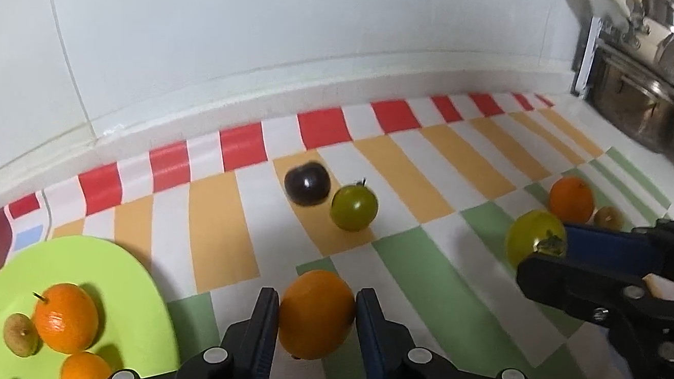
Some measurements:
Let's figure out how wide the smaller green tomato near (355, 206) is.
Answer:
Somewhere near 31 millimeters.
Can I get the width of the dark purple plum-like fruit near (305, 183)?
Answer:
31 millimeters or so.
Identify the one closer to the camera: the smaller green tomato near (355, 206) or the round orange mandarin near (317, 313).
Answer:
The round orange mandarin is in front.
